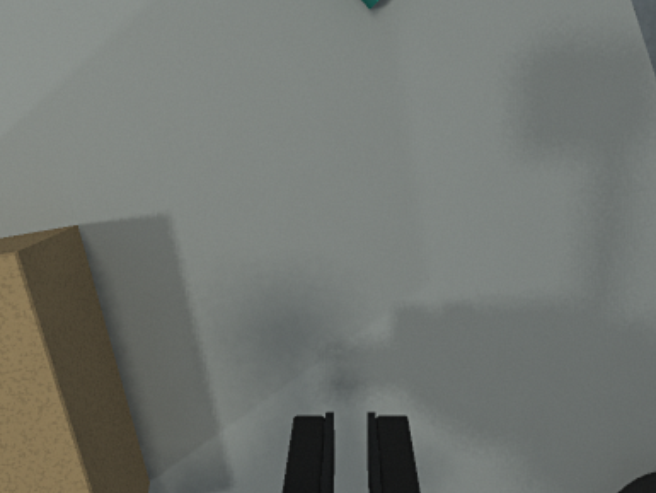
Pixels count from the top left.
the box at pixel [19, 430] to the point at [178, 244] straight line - 4.0 inches.
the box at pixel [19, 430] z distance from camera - 6.4 inches.
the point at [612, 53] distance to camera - 11.0 inches.
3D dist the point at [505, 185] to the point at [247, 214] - 5.3 inches.
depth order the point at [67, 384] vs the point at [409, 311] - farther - The point at [409, 311].
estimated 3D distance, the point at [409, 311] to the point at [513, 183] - 3.4 inches.
